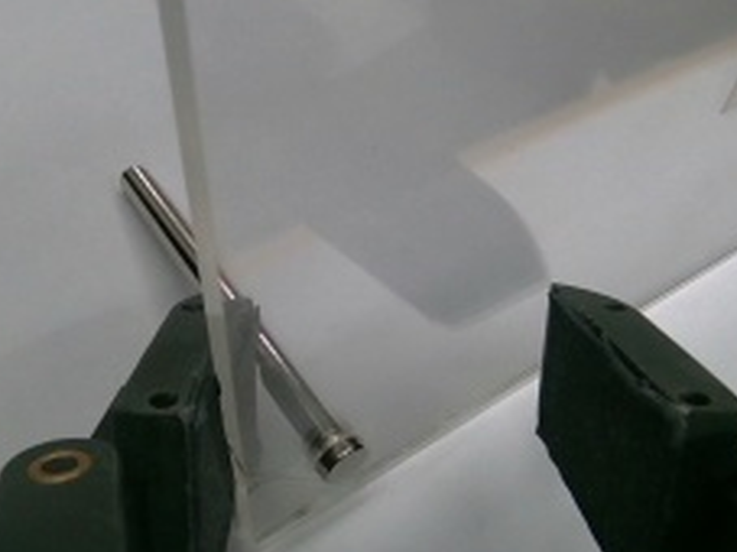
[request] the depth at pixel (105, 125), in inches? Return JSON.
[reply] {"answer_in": 5.5}
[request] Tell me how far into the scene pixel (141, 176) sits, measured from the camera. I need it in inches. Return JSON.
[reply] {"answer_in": 5.1}
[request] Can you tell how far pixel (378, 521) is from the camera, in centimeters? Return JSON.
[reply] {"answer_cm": 11.1}
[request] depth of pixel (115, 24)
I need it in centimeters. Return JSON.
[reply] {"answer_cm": 15.3}
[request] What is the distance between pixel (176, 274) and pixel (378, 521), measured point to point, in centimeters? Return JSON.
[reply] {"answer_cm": 5.5}
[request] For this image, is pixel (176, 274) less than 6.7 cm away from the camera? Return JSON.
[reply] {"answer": false}
